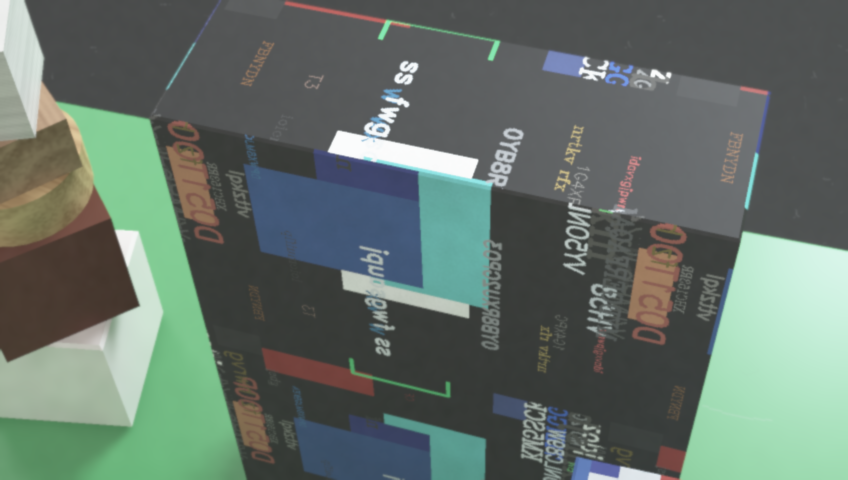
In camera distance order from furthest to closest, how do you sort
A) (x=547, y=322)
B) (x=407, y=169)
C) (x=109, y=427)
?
(x=109, y=427) > (x=547, y=322) > (x=407, y=169)

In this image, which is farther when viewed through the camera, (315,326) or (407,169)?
(315,326)

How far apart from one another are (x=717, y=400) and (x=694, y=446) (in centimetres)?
2.6

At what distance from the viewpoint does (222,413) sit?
22.16 inches

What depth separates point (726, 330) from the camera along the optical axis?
22.96 inches

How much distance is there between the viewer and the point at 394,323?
41.3 cm

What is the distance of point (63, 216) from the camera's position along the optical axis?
47.6cm

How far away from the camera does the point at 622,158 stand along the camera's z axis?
354 mm

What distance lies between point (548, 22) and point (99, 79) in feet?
1.822

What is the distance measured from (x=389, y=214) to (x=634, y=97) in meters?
0.077

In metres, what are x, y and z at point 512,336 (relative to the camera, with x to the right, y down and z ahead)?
(0.027, 0.029, 0.399)

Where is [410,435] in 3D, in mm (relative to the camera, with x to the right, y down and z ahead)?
(-5, 69, 464)

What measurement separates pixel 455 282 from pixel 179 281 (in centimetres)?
25.4

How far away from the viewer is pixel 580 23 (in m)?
1.627

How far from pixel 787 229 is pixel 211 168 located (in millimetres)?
1128

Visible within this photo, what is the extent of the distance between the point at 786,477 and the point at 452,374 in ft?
0.611

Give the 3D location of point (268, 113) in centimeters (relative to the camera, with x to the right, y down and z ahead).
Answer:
(-4.4, -3.6, 36.9)

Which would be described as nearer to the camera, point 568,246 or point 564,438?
point 568,246

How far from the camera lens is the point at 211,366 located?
578 mm

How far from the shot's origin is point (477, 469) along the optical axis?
0.469m

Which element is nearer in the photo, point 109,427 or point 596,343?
point 596,343

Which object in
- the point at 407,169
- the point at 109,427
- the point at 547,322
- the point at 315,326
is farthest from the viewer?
the point at 109,427

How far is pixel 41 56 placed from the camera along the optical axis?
468mm
